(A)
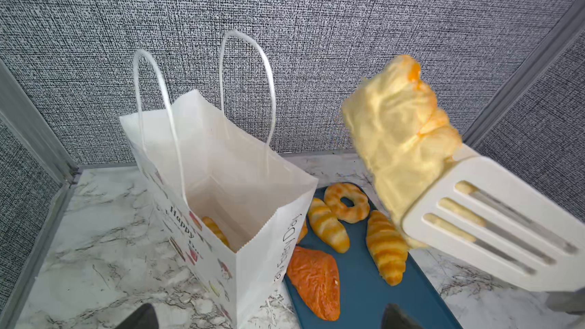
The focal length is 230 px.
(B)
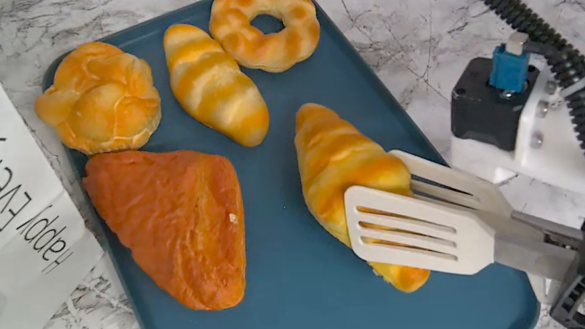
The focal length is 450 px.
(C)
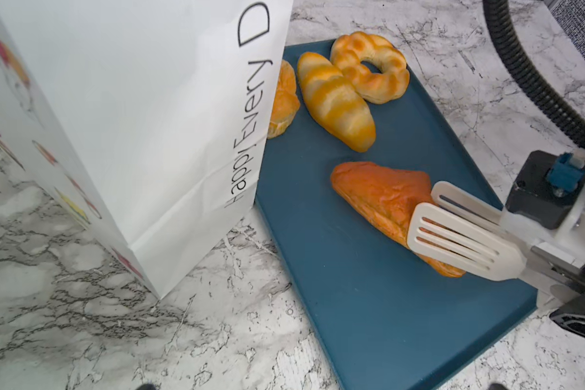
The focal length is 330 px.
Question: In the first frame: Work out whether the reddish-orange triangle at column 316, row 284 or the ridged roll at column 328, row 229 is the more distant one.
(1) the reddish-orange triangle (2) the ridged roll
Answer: (2)

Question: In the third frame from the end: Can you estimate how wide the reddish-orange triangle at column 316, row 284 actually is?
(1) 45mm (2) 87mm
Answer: (2)

